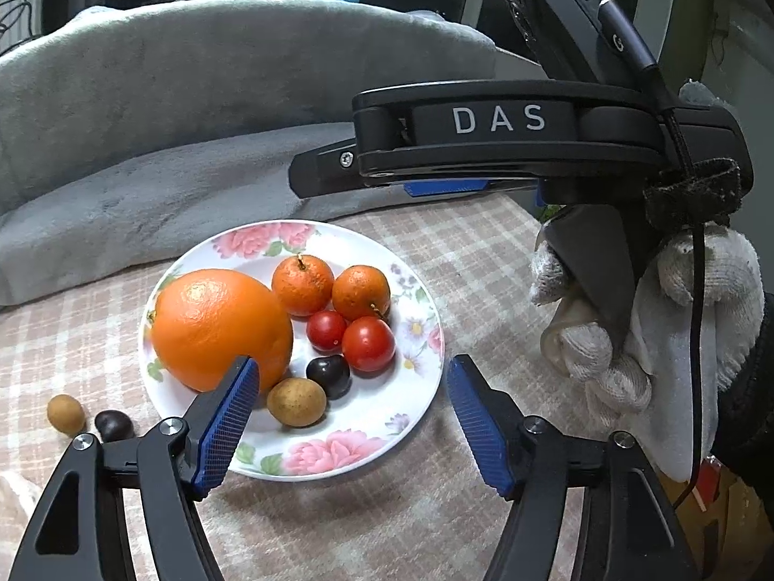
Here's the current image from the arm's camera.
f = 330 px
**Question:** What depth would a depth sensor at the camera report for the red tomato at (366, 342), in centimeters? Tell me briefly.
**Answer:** Maybe 17.6 cm.

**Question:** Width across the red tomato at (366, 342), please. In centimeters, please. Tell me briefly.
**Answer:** Close to 2.9 cm.

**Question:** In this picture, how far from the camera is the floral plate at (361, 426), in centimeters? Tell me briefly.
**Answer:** Approximately 15.4 cm.

